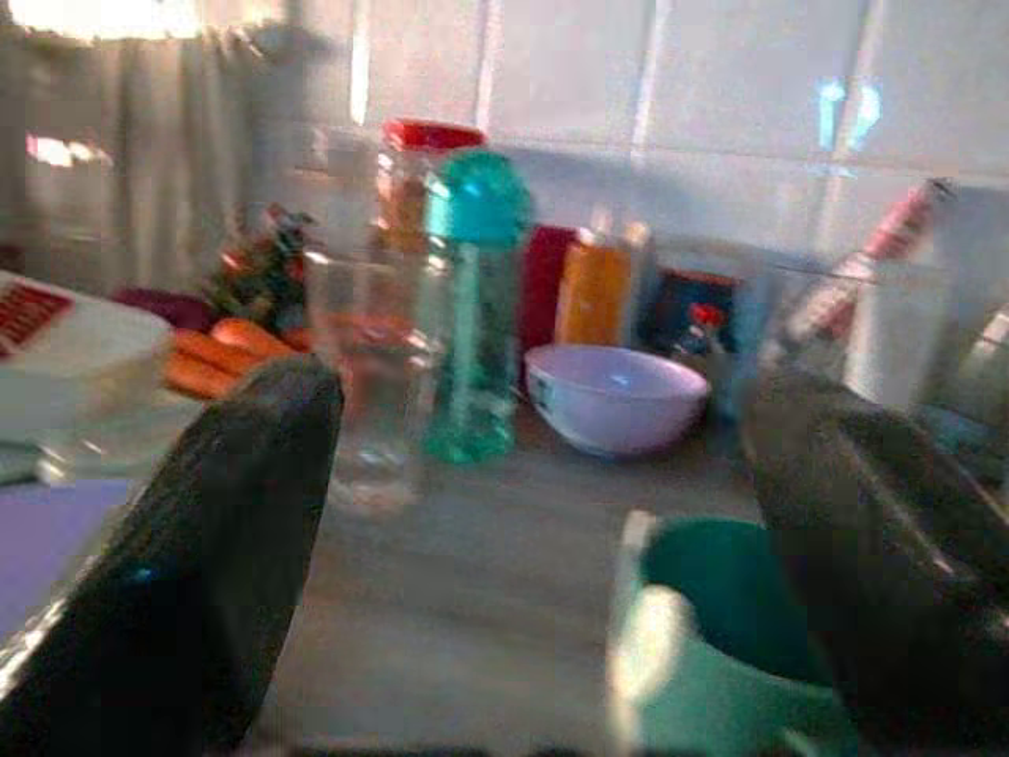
**Question:** If a background remover erased everything farther away than the nearer of the teal mug and the bottle at pixel 478,220, would the teal mug be erased?
**Answer:** no

**Question:** If I put my fingers on the right side of the bottle at pixel 478,220, from the camera's view, are they between the bottle at pixel 478,220 and the teal mug?
**Answer:** yes

**Question:** If the photo were rotated 360 degrees, which side would the teal mug end up on, left or right?
**Answer:** right

**Question:** Turn the image a quarter turn counterclockwise. Which of the teal mug or the bottle at pixel 478,220 would then be further right?
**Answer:** the teal mug

